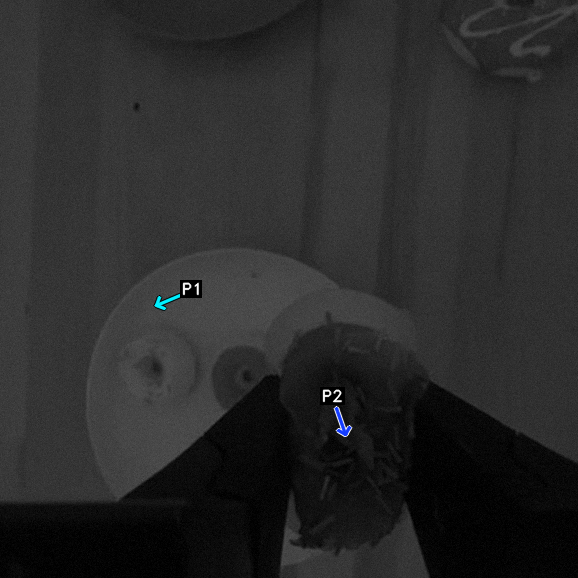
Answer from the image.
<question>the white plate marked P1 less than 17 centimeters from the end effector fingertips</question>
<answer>No</answer>
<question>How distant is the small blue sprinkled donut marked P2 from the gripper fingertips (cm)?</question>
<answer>2.1 centimeters</answer>
